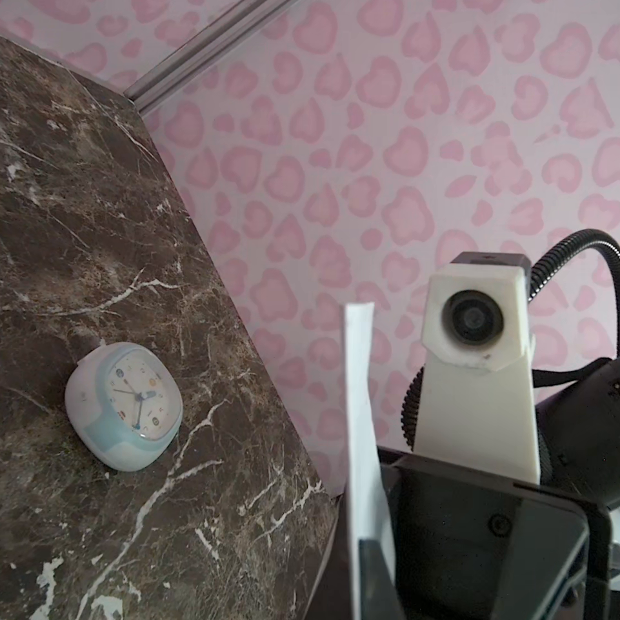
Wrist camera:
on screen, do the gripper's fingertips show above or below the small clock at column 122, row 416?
below

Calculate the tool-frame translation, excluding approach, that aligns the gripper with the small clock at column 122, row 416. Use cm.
18.3 cm to the left, 13.8 cm down

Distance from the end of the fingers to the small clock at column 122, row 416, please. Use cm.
31.8 cm

